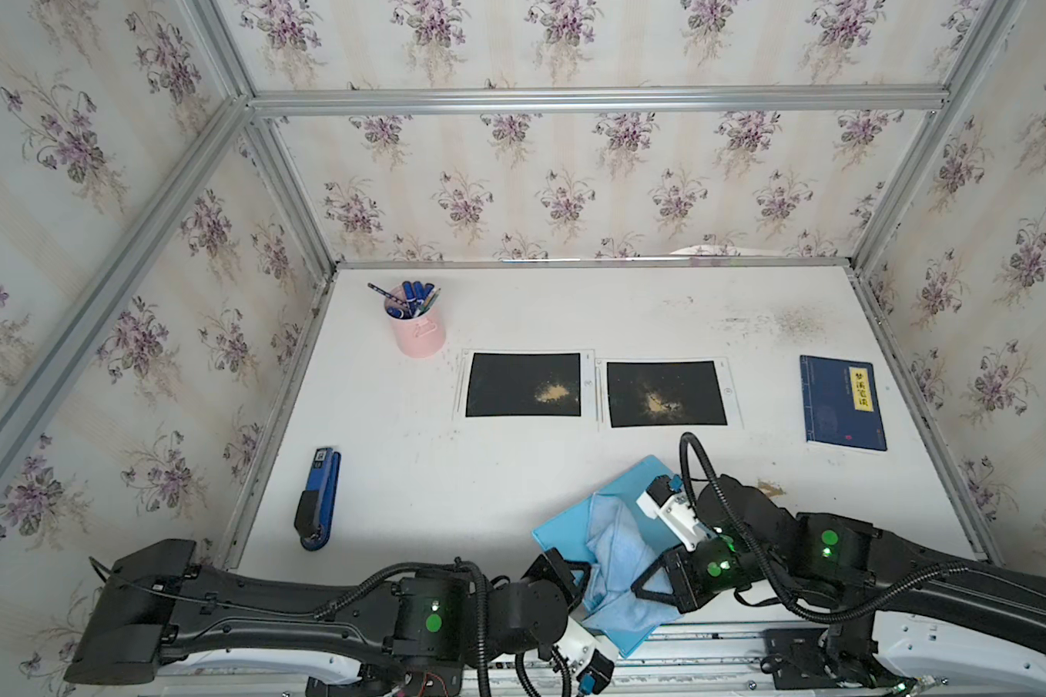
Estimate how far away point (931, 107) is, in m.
0.983
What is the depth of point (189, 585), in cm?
46.4
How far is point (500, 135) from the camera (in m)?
1.056
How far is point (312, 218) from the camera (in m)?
1.161
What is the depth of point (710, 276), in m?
1.257
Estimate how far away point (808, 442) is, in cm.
96.7
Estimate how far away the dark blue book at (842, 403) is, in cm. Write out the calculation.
Opposite edges: (803, 403), (880, 403)
Real size ≈ 13.5 cm
Size in pixels = 880 − 803 = 77 px
Focal length ≈ 560 px
Distance from the camera = focal length × real size ÷ size in pixels = 560 × 13.5 ÷ 77 = 98.2 cm
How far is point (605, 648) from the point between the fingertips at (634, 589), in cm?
8.2
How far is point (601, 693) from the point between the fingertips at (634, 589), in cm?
12.2
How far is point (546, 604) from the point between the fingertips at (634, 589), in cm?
19.7
